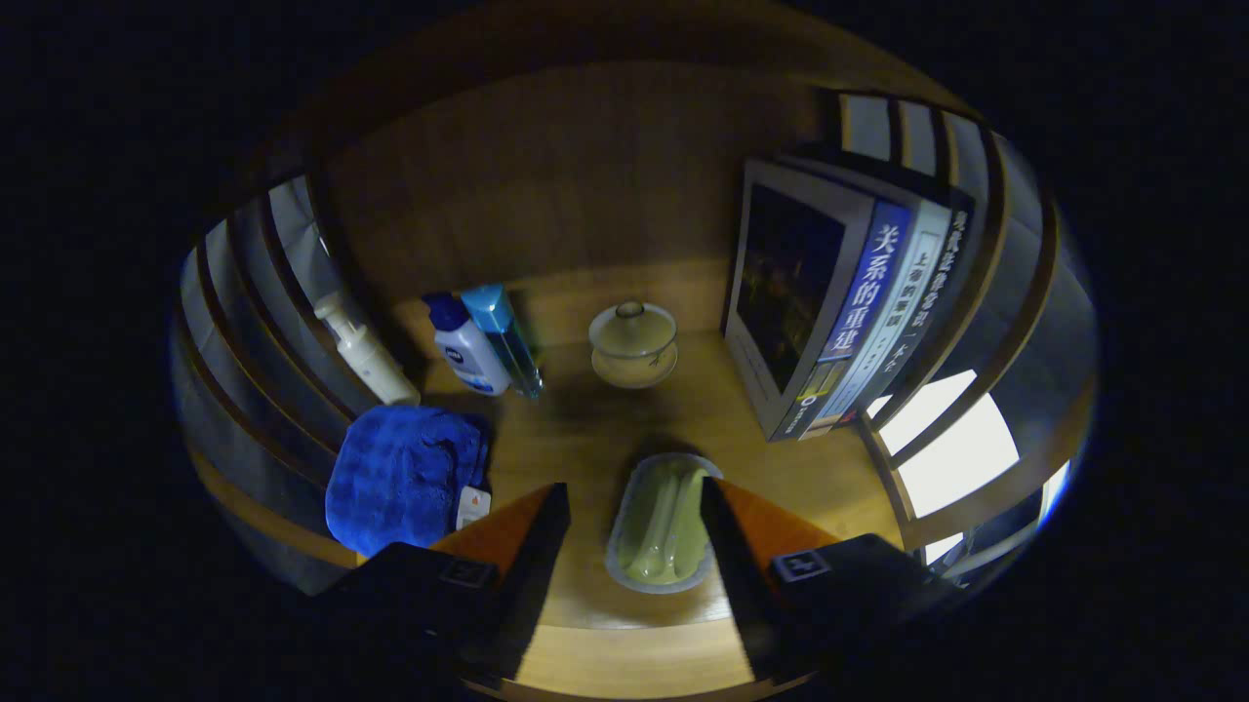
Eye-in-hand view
1. Which direction, right or left as seen in the image, should the pump bottle near (367,352) be nudged to get it farther from the books?
left
2. From the camera's view, which side of the books faces away from the pump bottle near (367,352), right or left, so a sideways reach there won't hit the pump bottle near (367,352)?
right
3. With depth measured from the camera, does `depth(the lidded cup) > depth(the books)` hold?
yes
